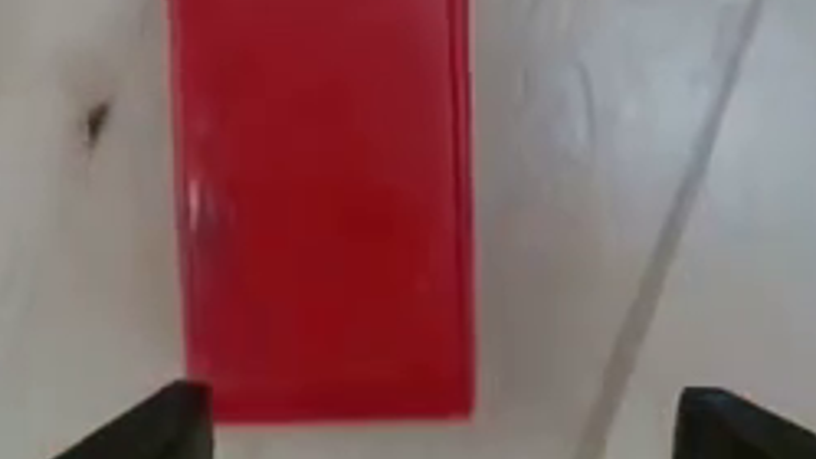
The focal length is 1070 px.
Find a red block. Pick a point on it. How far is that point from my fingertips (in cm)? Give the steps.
Where the fingertips would meet: pixel (450, 431), depth ≈ 10.9 cm
Red block: pixel (319, 152), depth ≈ 12.3 cm
Ahead = object depth - fingertip depth = 12.3 - 10.9 = 1.4 cm
Right of the fingertips ≈ -1.4 cm
Down from the fingertips ≈ -3.0 cm
Total distance = √(ahead² + right² + down²) = √(1.4² + (-1.4)² + (-3.0)²) = 3.6 cm
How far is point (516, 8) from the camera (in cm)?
13.8
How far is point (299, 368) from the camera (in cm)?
12.6
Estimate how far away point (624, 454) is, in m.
0.143
